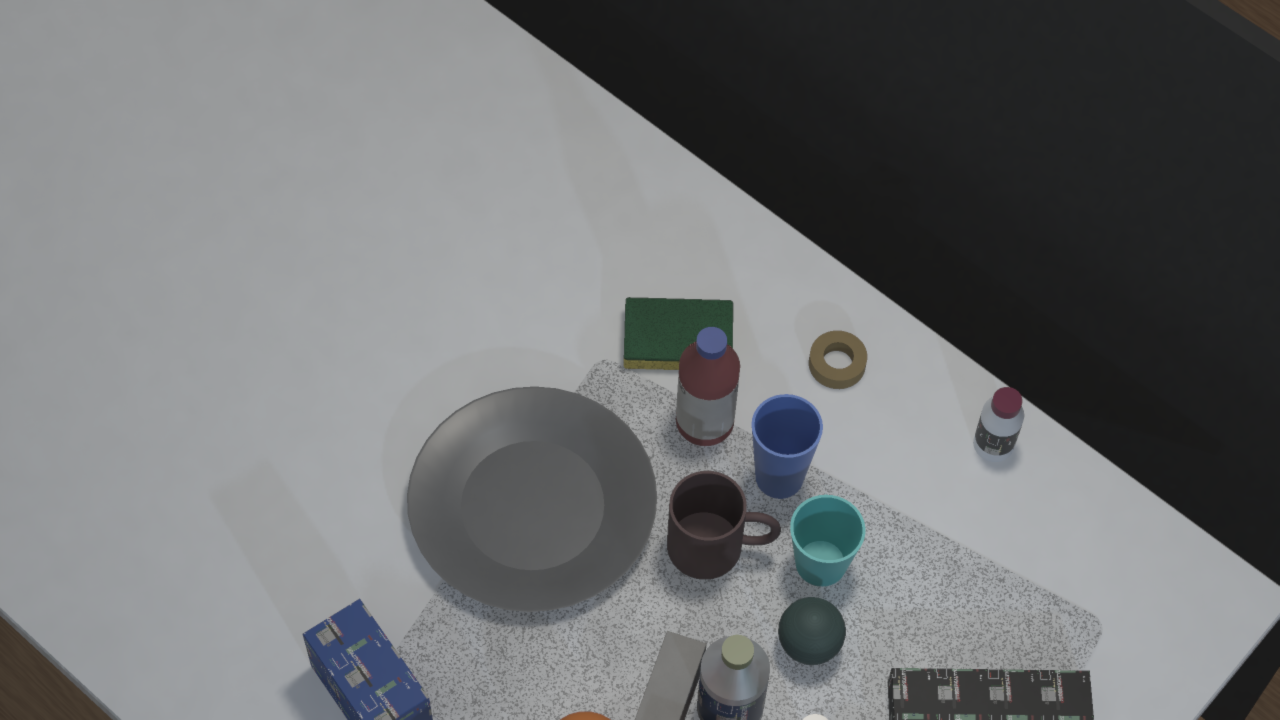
Input: Report the depth value at the ball at pixel <812, 631>. Reply in plain English.
Output: I'd estimate 7.7 feet.
Input: Say the depth of the plate at pixel <532, 499>. Reply in plain English.
Output: 8.1 feet.
Input: Estimate the real-world distance between the sponge at pixel <669, 328> and the bottle at pixel <707, 389>. Reply in plain English.
Output: The distance is about 0.5 feet.
Input: How far back from the lens is the sponge at pixel <669, 328>? Reply in plain English.
Output: The depth is 8.3 feet.
